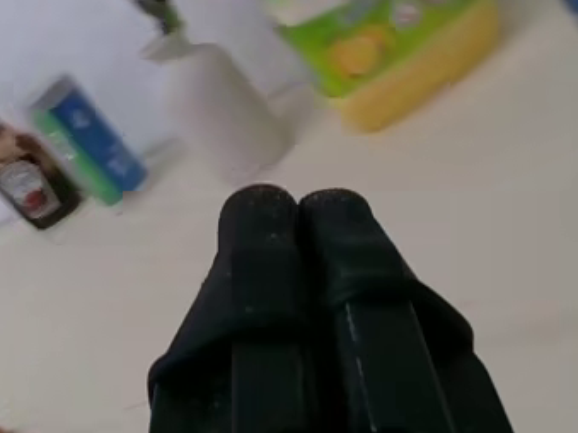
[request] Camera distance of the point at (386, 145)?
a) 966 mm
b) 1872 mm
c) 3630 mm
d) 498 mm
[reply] d
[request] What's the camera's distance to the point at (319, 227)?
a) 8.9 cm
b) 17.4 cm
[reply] a
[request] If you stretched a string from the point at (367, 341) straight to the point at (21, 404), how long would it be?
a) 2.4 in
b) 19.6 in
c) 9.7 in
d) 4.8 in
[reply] b
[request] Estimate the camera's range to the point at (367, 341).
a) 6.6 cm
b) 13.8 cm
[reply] a
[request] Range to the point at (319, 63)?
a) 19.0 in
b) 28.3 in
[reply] a
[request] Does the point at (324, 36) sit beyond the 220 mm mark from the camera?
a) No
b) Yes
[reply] b
